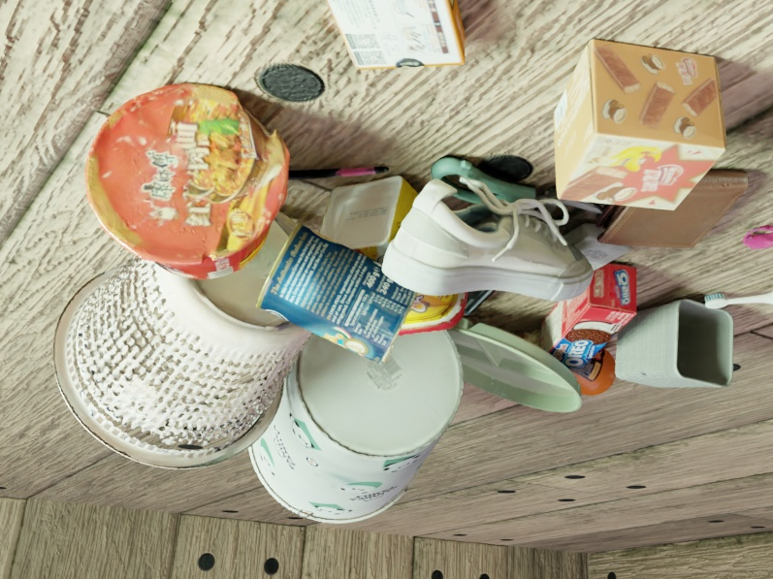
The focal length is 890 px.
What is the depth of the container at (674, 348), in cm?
104.5
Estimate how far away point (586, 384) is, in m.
1.113
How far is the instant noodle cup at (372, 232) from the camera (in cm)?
80.2
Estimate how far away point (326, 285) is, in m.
0.677
